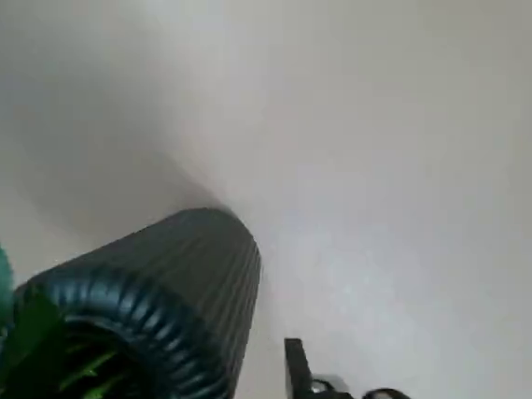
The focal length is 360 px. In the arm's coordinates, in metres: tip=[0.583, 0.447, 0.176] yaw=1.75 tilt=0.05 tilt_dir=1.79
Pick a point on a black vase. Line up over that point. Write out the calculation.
Black vase: at (172, 289)
Going straight down, the gripper lands at: (235, 350)
Offset right in the picture ≈ -0.025 m
Offset up in the picture ≈ 0.032 m
Picture right, in the arm's axes = (cos(yaw), sin(yaw)) = (cos(1.75), sin(1.75)) = (-0.178, 0.984)
Picture up, in the arm's axes = (-sin(yaw), cos(yaw)) = (-0.984, -0.178)
Move = offset right * picture right + offset up * picture up = -0.025 * (-0.178, 0.984) + 0.032 * (-0.984, -0.178) = (-0.027, -0.030) m
Goal = tip + move = (0.583, 0.447) + (-0.027, -0.030) = (0.556, 0.417) m
Length of the move = sqrt((-0.027)^2 + (-0.030)^2) = 0.040 m
Already lined up (within 0.02 m)? 0.040 >= 0.02, so no
